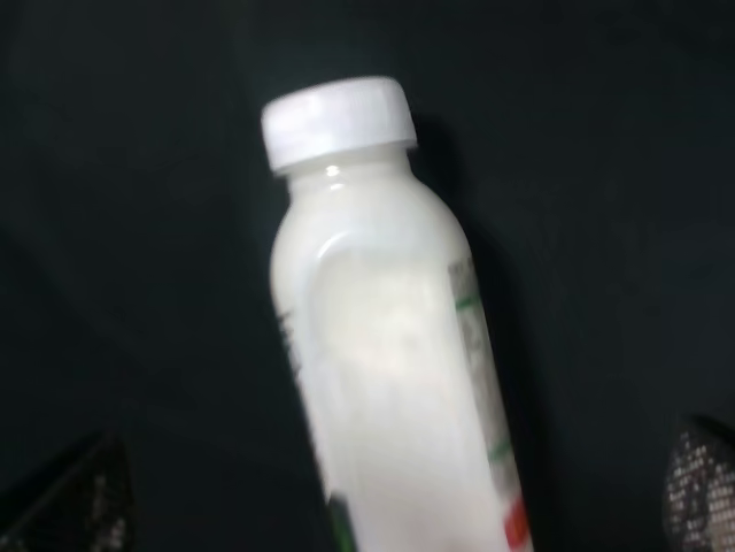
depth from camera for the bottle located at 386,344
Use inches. 6.4 in
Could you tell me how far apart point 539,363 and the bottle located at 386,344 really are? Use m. 0.064 m
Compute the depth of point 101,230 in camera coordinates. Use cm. 20.3 cm
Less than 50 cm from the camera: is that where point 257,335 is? Yes
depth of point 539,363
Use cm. 20.6 cm
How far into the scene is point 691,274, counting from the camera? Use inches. 7.9 in
